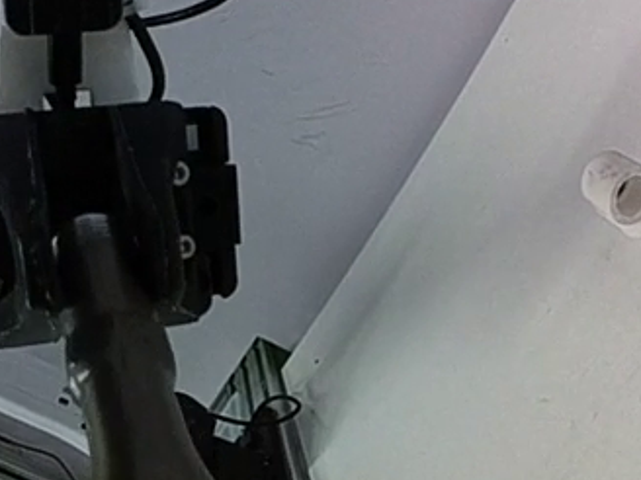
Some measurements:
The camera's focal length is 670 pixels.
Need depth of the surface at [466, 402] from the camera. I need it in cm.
about 45.3 cm
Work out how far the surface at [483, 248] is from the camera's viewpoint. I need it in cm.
about 52.1 cm
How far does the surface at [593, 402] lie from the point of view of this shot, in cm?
about 35.3 cm
